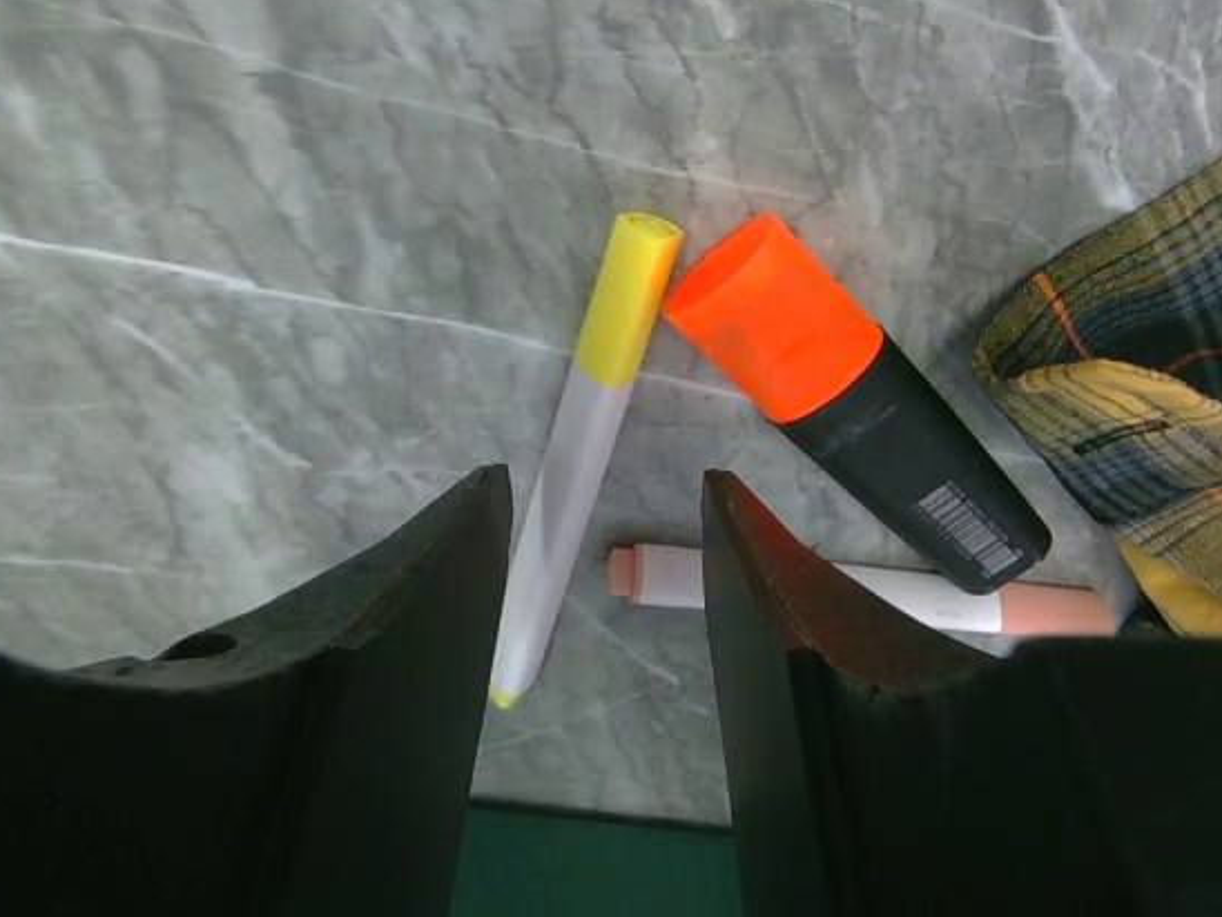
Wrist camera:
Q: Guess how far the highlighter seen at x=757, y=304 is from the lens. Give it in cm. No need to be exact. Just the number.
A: 15
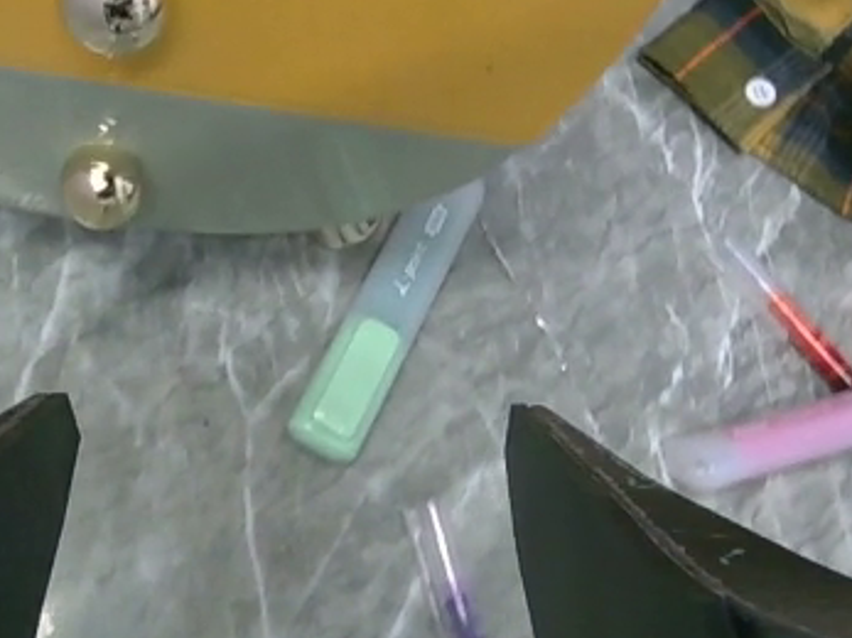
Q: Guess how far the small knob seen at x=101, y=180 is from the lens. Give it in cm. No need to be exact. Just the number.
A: 25
